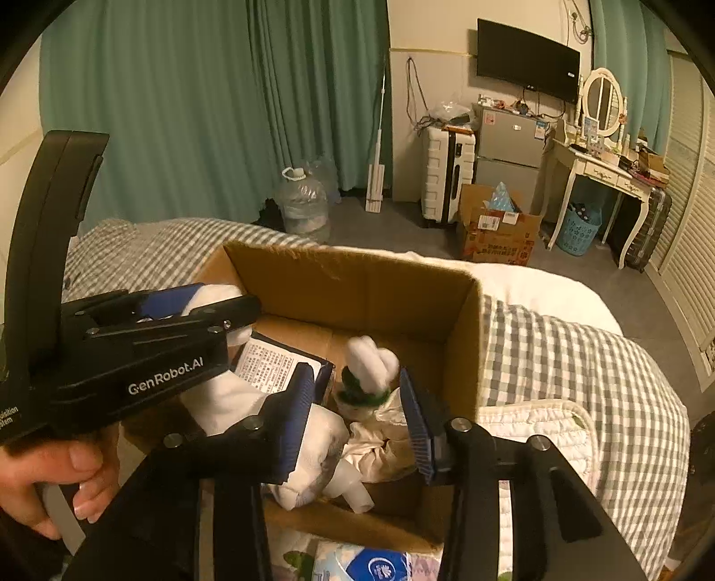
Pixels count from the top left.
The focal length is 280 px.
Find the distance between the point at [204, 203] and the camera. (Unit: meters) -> 1.28 metres
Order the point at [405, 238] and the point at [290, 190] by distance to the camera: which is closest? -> The point at [290, 190]
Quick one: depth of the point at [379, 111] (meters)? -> 1.57 metres
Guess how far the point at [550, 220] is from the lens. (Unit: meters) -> 1.56 metres
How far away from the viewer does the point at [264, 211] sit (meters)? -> 1.86 metres
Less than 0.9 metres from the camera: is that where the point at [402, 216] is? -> No
